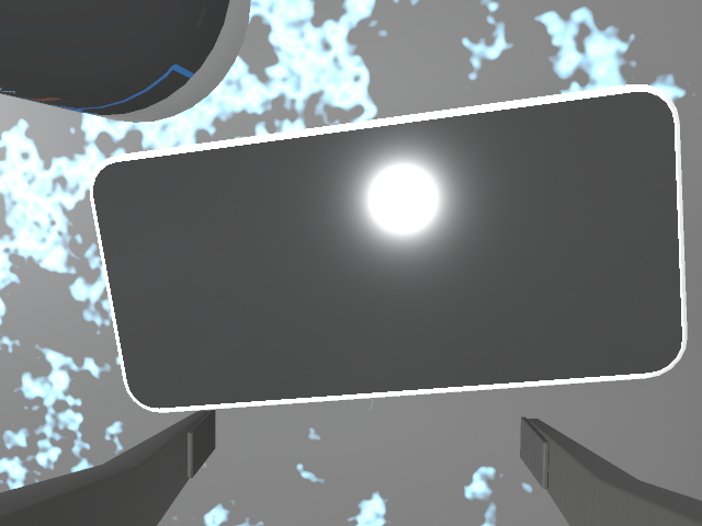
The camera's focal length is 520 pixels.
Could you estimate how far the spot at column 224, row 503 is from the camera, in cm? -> 15.5 centimetres from the camera.
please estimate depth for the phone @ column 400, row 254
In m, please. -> 0.130 metres from the camera.
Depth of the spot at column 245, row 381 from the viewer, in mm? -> It's 140 millimetres away.
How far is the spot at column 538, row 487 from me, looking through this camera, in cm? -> Approximately 14.4 centimetres.
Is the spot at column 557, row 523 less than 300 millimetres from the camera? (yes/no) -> yes
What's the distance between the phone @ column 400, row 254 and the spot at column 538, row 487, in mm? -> ~77 millimetres
